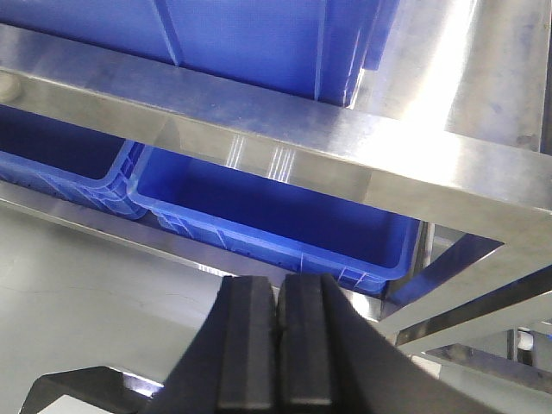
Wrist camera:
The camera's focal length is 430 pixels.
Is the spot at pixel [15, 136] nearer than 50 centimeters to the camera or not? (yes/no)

no

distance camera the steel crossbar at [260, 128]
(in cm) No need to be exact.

roughly 27 centimeters

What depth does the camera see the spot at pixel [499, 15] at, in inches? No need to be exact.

roughly 13 inches

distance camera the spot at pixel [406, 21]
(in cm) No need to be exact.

roughly 34 centimeters

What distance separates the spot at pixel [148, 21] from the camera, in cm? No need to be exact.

roughly 27 centimeters

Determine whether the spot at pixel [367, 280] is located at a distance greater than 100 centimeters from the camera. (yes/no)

no

